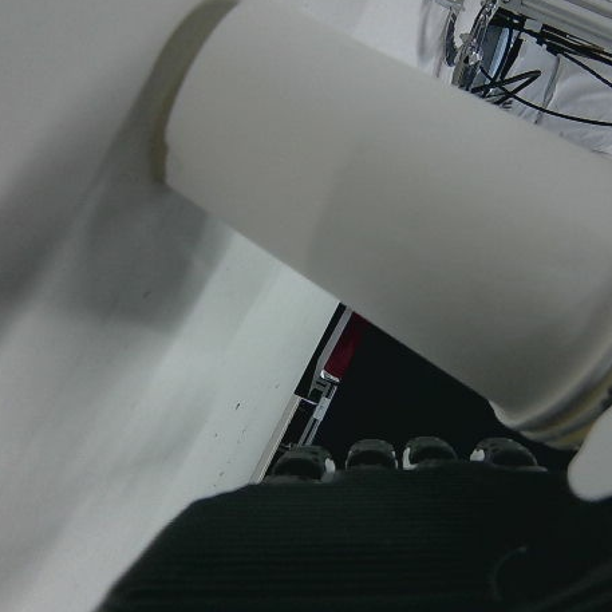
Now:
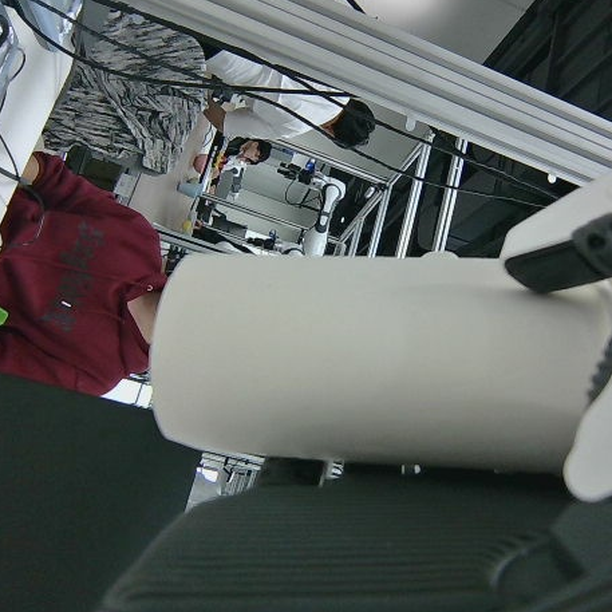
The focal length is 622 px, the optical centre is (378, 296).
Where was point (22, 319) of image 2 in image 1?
hidden
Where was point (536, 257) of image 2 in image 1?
moved
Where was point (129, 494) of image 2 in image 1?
hidden
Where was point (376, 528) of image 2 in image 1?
on the gripper
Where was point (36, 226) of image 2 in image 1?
hidden
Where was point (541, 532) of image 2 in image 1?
on the gripper
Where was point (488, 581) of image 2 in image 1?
on the gripper
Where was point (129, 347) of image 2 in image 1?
hidden
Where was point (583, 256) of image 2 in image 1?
moved
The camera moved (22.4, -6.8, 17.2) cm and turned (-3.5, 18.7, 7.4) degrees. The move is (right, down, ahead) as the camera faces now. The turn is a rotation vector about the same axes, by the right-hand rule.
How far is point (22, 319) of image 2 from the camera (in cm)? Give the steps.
Match in image 1: hidden, so can't triangulate
Depth by eye ≈ 123.8 cm
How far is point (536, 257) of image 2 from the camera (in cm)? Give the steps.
Match in image 1: it moved, so can't triangulate
Depth by eye ≈ 12.6 cm
